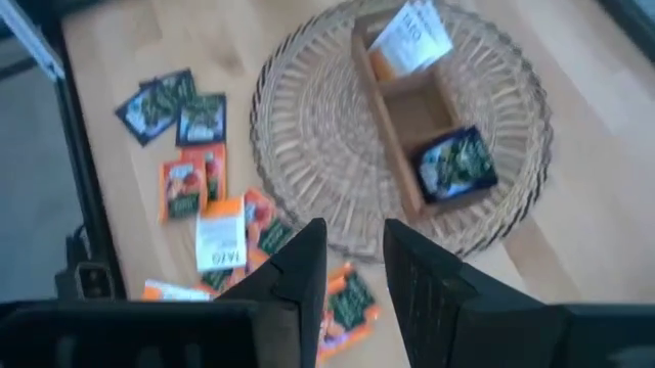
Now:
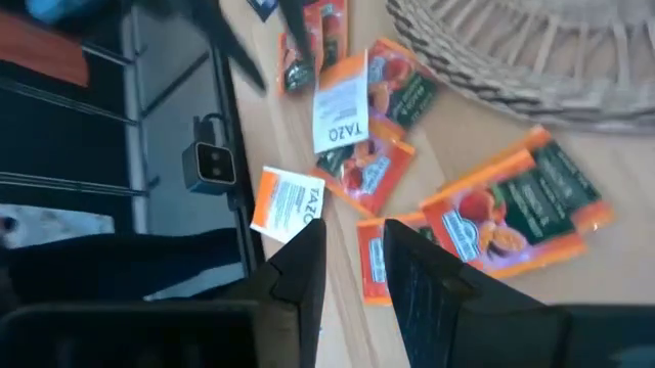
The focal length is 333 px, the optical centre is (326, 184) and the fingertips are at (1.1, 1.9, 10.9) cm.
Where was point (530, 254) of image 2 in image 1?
[345, 338]
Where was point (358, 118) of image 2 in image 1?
[238, 249]
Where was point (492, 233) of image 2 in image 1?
[326, 327]
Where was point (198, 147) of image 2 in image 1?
[79, 271]
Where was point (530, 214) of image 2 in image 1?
[345, 314]
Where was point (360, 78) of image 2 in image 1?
[239, 217]
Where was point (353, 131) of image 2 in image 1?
[233, 258]
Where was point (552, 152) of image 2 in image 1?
[354, 278]
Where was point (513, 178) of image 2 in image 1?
[336, 293]
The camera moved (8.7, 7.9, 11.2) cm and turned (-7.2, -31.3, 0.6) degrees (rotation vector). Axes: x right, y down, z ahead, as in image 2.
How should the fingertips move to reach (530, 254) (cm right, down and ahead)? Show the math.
In image 1: (345, 338)
Lens distortion: small
Without the rotation = (345, 338) rotated by (7.2, 31.3, -0.6) degrees = (550, 313)
Parallax in y = 313 - 254 = 59 px
Pixels from centre = 313 - 184 = 129 px
Depth = (focal length * move down - pixels from centre * move ahead) / parallax = (333 * 7.9 - 129 * 11.2) / 59 = (2630.7 - 1444.8) / 59 = 1185.9 / 59 = 20.1 cm
Right of the camera = (x - centre x) * depth / focal length = (530 - 326) * 20.1 / 333 = 12.3 cm
Down from the camera = (y - centre y) * depth / focal length = (254 - 184) * 20.1 / 333 = 4.2 cm
Offset = (right, down, depth) - fingertips = (12.3, 4.2, 20.1) - (1.1, 1.9, 10.9) = (11.2, 2.3, 9.2) cm
Between the fingers? no
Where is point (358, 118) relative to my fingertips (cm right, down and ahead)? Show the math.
In image 1: (238, 249)
Lens distortion: small
Without the rotation = (238, 249) rotated by (7.2, 31.3, -0.6) degrees = (425, 206)
Parallax in y = 206 - 118 = 88 px
Pixels from centre = 206 - 184 = 22 px
Depth = (focal length * move down - pixels from centre * move ahead) / parallax = (333 * 7.9 - 22 * 11.2) / 88 = (2630.7 - 246.4) / 88 = 2384.3 / 88 = 27.1 cm
Right of the camera = (x - centre x) * depth / focal length = (358 - 326) * 27.1 / 333 = 2.6 cm
Down from the camera = (y - centre y) * depth / focal length = (118 - 184) * 27.1 / 333 = -5.4 cm
Offset = (right, down, depth) - fingertips = (2.6, -5.4, 27.1) - (1.1, 1.9, 10.9) = (1.5, -7.3, 16.2) cm
Between the fingers? no
